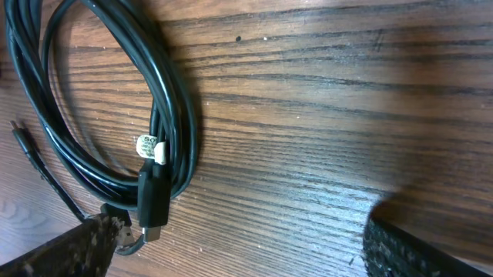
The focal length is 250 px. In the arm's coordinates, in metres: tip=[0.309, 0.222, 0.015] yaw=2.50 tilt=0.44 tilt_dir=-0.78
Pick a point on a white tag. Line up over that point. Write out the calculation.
White tag: pixel (148, 141)
Going straight down, the gripper lands at: (266, 196)
Error right in the picture ~ -0.058 m
Error up in the picture ~ 0.022 m
Picture right, in the arm's axes = (cos(yaw), sin(yaw)) = (cos(2.50), sin(2.50)) = (-0.801, 0.598)
Picture up, in the arm's axes = (-sin(yaw), cos(yaw)) = (-0.598, -0.801)
Move = error right * picture right + error up * picture up = -0.058 * (-0.801, 0.598) + 0.022 * (-0.598, -0.801) = (0.033, -0.052) m
New position = tip + move = (0.309, 0.222) + (0.033, -0.052) = (0.342, 0.170) m
Distance to move = sqrt(0.033**2 + (-0.052)**2) = 0.062 m
Lined up before moving (within 0.02 m)? 0.062 >= 0.02, so no
